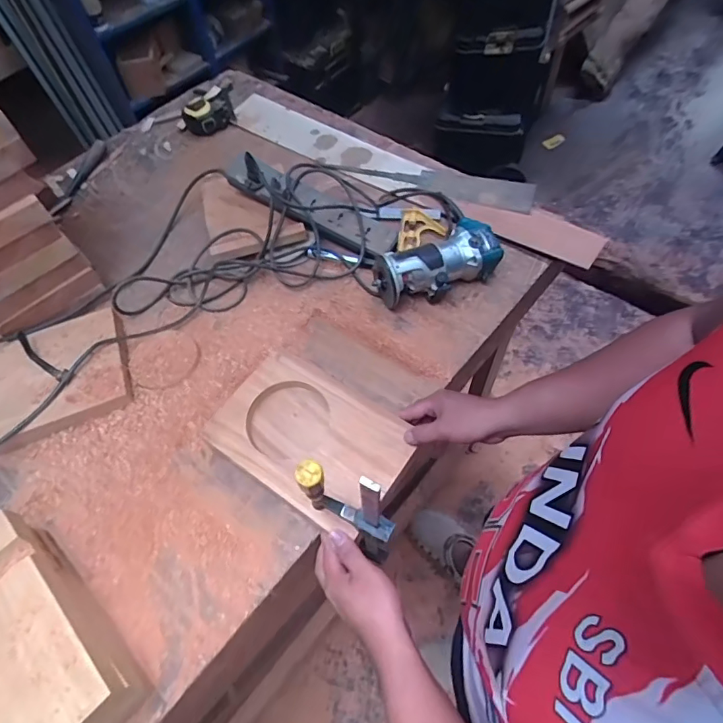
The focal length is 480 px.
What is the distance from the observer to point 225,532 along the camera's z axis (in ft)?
2.037

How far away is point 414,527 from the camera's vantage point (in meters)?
1.359

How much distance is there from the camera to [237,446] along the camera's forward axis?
0.622 m

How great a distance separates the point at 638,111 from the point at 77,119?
251.6cm

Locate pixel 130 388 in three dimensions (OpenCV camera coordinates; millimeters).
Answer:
(-354, 41, 728)

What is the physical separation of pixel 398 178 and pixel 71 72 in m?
1.489

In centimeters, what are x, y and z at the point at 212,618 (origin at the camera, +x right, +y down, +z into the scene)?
(-17.9, 30.8, 57.0)

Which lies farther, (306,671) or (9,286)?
(306,671)

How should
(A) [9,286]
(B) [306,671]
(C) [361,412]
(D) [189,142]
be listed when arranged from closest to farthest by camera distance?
1. (C) [361,412]
2. (A) [9,286]
3. (D) [189,142]
4. (B) [306,671]

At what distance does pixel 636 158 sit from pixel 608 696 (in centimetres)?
253.3

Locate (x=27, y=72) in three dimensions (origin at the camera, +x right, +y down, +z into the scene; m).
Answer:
(-1.150, -0.994, 1.639)

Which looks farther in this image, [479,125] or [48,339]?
[479,125]

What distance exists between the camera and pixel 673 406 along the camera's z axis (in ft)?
0.875

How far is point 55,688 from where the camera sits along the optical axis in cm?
45.8

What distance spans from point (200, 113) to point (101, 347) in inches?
24.30

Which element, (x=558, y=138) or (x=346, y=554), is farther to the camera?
(x=558, y=138)

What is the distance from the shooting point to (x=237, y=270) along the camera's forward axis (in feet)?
2.752

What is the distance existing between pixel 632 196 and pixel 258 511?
2.173m

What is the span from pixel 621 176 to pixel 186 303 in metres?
2.127

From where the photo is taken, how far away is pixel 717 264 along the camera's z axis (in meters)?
1.883

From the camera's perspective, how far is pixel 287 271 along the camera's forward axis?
2.758 ft

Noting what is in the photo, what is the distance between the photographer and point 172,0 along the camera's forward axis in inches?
71.86

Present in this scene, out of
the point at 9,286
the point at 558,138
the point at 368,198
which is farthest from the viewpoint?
the point at 558,138
